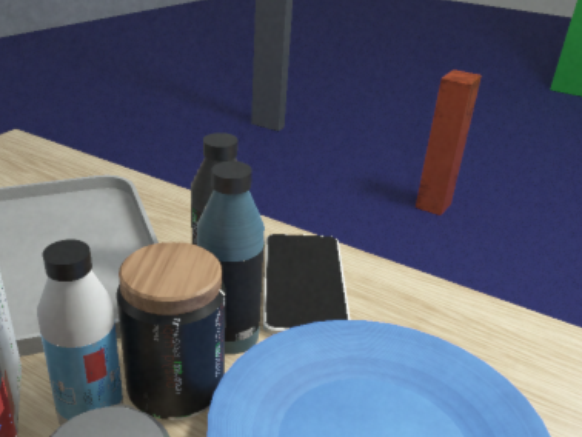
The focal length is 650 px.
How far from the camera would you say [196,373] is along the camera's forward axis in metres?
0.451

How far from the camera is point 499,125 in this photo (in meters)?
2.783

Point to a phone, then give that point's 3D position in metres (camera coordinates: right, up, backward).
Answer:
(302, 282), at (0.010, -0.062, -0.627)

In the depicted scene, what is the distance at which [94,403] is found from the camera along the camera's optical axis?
1.443 ft

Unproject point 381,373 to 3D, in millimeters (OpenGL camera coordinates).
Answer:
(73, -126, -528)

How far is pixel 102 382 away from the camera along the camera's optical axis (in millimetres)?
435

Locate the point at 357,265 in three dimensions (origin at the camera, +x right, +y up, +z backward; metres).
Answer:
(0.068, -0.049, -0.674)

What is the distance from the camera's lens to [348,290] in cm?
63.5

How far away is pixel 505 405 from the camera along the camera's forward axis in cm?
49.2

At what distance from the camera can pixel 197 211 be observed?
1.879ft

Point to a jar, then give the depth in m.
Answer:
(171, 328), 0.423 m

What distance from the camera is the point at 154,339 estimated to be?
1.403ft
